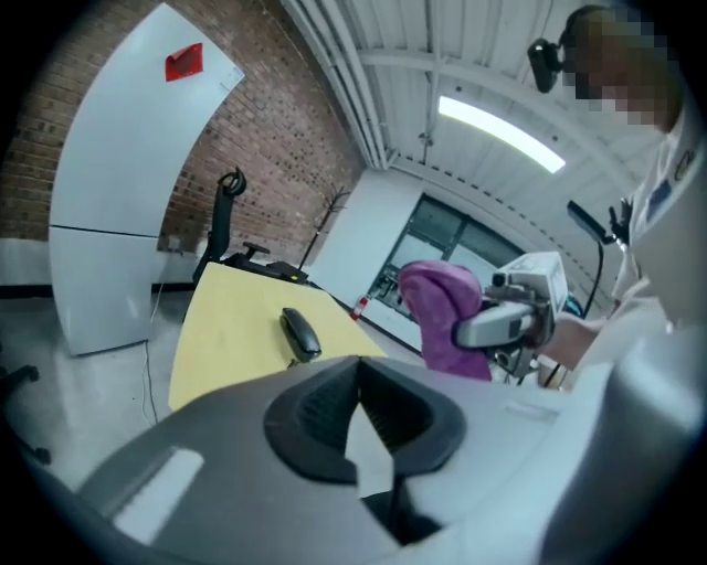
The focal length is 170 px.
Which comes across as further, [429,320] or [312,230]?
[312,230]

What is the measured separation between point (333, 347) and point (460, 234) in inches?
117.08

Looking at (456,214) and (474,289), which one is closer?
(474,289)

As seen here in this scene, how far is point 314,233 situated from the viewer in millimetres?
2602

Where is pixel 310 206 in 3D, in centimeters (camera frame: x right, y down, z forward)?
(-62.3, -96.8, 216.4)

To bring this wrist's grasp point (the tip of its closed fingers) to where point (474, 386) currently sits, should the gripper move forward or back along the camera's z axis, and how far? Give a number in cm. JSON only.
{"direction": "back", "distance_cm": 4.9}

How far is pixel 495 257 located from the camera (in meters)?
2.410

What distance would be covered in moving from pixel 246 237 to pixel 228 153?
0.839 m

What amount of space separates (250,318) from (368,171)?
3.157 meters

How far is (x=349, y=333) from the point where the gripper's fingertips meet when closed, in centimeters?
51.7

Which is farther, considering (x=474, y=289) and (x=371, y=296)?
(x=371, y=296)

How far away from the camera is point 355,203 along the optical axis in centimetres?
284.4

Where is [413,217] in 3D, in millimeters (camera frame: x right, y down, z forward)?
(1024, -1051, 2794)

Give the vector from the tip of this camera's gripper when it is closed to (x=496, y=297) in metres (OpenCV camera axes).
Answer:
(0.171, -0.027, 0.066)

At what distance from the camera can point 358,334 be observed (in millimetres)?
631

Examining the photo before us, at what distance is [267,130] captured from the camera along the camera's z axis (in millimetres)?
1050

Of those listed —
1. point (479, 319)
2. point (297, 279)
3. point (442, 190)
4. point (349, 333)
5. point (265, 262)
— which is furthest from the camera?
point (442, 190)

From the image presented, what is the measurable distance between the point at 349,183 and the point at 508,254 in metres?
3.063

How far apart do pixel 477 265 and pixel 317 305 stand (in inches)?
114.15

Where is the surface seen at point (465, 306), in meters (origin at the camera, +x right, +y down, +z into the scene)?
(0.099, 0.027, 0.134)

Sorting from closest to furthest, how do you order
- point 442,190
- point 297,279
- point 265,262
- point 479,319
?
point 479,319
point 297,279
point 265,262
point 442,190

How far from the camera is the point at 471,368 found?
0.449 feet

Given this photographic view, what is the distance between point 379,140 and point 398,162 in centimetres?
73.4

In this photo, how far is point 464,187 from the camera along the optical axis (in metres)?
2.160

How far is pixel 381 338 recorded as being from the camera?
2634 mm

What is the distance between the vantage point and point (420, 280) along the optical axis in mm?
150

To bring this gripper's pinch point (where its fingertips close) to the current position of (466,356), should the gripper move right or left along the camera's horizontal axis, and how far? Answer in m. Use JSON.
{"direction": "right", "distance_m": 0.101}
